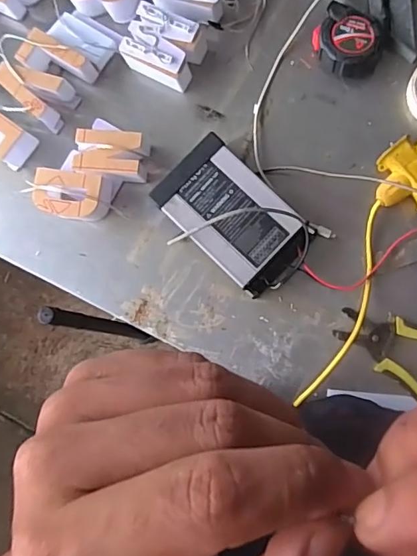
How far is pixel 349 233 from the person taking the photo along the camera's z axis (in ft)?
2.001

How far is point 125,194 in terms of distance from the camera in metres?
0.663

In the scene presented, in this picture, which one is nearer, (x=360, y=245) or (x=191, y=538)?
(x=191, y=538)

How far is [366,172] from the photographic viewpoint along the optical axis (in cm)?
61.2

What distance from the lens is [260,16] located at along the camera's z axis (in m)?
0.656

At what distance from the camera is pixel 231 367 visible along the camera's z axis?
2.044 feet

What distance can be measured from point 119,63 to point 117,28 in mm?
57

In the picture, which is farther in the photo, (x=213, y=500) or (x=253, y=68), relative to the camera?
(x=253, y=68)

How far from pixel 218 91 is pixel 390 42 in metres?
0.229

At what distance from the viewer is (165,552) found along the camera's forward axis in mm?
116

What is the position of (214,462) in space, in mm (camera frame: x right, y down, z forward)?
(2, 43, 121)

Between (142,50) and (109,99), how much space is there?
88mm

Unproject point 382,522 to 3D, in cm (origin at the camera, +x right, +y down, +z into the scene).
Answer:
(4.1, 5.7, 11.8)

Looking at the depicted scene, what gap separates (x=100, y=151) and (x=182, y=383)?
0.531 metres

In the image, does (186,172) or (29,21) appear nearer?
(186,172)

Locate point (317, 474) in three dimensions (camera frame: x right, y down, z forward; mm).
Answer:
(27, 48, 124)

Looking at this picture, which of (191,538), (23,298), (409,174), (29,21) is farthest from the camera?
(23,298)

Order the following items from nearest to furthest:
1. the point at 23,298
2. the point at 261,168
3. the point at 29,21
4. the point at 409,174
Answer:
the point at 409,174 < the point at 261,168 < the point at 29,21 < the point at 23,298

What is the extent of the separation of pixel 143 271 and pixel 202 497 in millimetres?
547

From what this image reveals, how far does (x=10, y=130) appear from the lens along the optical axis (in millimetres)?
647

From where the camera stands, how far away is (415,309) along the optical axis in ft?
1.959

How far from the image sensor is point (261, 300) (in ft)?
2.034

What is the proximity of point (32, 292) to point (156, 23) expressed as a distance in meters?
1.041
